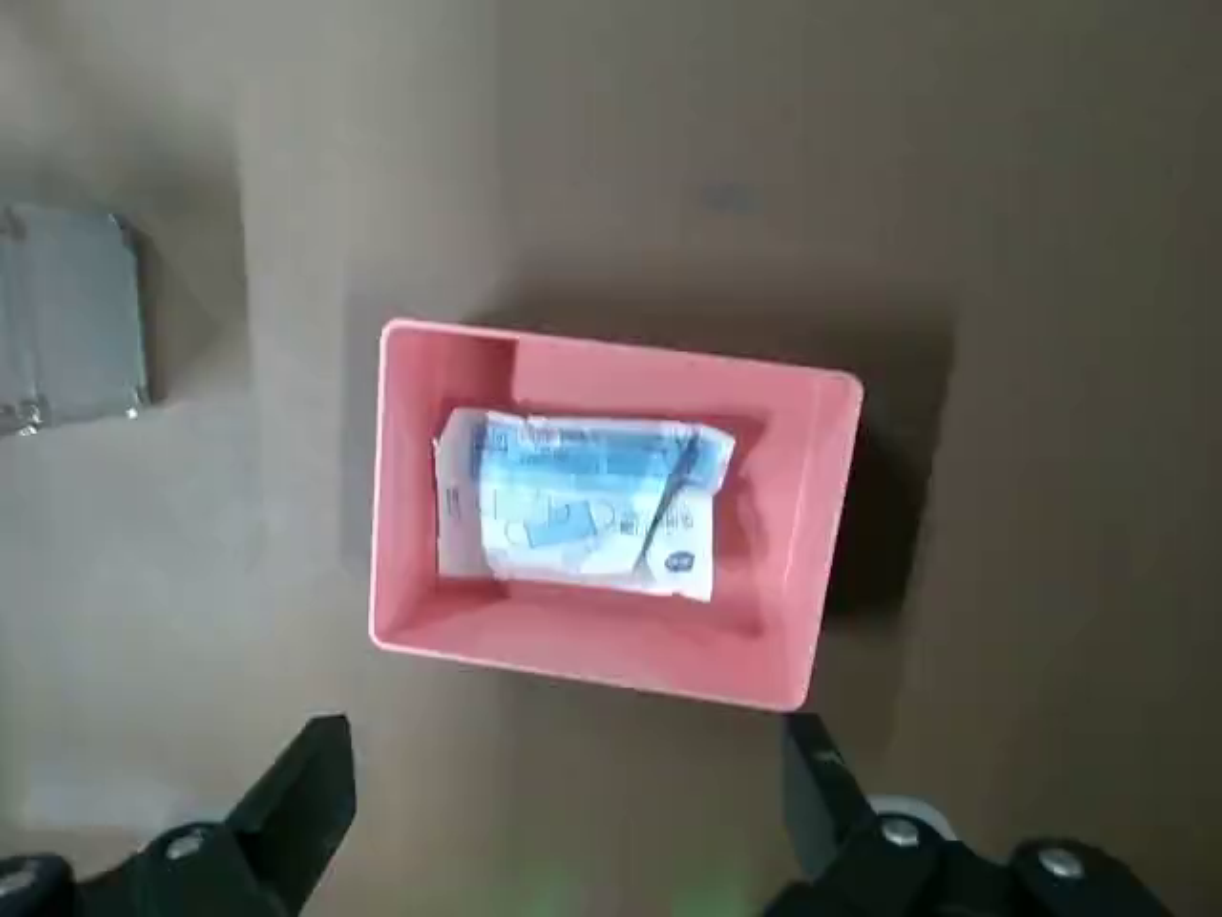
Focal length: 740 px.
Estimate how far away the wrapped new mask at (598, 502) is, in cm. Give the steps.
Physical size ≈ 22.4 cm
Edges: (438, 487), (713, 513)
Apparent size = √((713 - 438)² + (513 - 487)²) = 276 px
Depth = focal length × physical size / apparent size = 740 × 22.4 / 276 = 60.1 cm
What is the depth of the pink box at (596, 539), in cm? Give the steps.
Physical size ≈ 25.6 cm
Edges: (577, 679), (624, 346)
Apparent size = √((624 - 577)² + (679 - 346)²) = 336 px
Depth = focal length × physical size / apparent size = 740 × 25.6 / 336 = 56.4 cm
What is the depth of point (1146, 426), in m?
0.553
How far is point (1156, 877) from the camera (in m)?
0.624
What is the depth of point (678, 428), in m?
0.570
